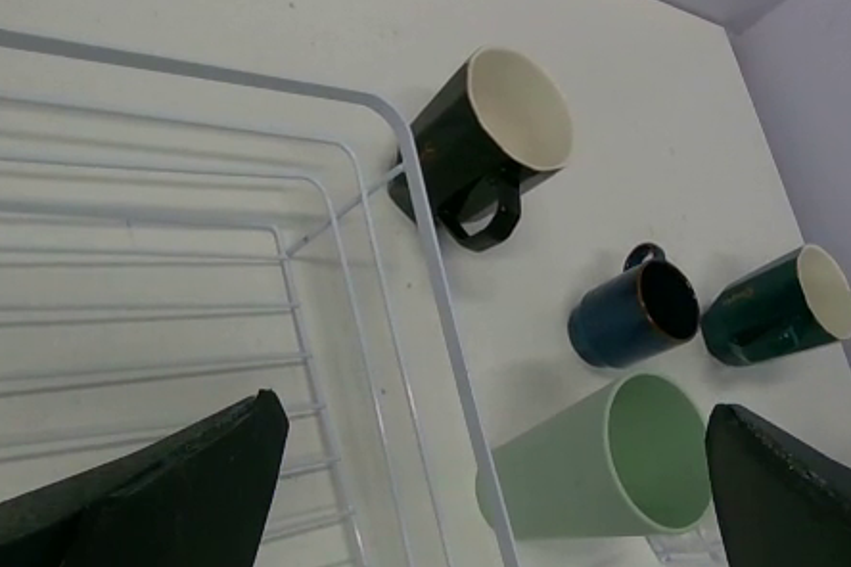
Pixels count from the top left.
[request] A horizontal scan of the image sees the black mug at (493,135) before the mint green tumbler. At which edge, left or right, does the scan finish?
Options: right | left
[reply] right
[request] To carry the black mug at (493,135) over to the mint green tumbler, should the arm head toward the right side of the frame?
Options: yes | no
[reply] yes
